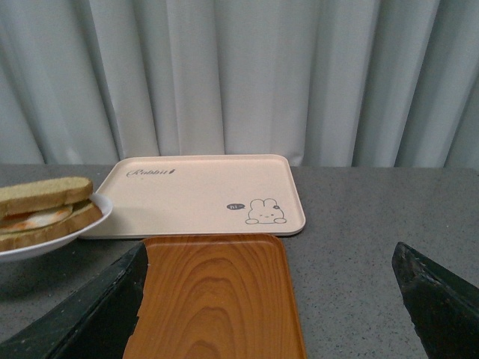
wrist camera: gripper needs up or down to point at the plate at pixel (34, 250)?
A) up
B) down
B

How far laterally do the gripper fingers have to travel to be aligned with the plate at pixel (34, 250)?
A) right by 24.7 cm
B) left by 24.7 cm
B

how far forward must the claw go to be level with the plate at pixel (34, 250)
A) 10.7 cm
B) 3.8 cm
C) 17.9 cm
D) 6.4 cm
C

